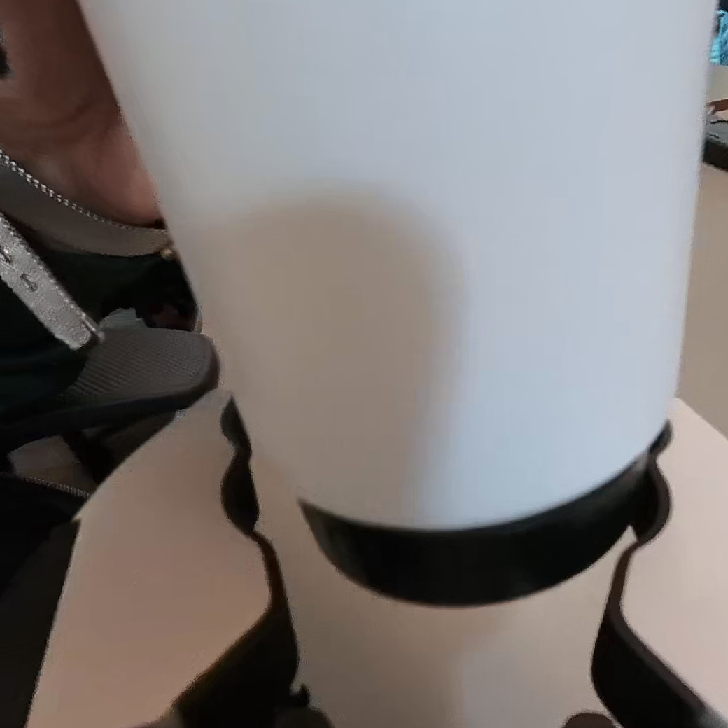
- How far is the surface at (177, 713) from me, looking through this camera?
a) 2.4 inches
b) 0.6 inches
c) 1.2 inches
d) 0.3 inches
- a
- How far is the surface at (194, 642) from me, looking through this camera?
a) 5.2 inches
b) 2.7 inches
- b
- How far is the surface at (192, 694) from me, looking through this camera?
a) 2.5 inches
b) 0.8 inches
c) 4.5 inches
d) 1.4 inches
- a
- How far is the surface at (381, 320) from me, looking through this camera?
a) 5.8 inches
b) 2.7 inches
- b
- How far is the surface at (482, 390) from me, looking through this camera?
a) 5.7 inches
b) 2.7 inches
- b
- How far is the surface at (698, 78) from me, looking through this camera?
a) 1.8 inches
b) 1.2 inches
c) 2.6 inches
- c
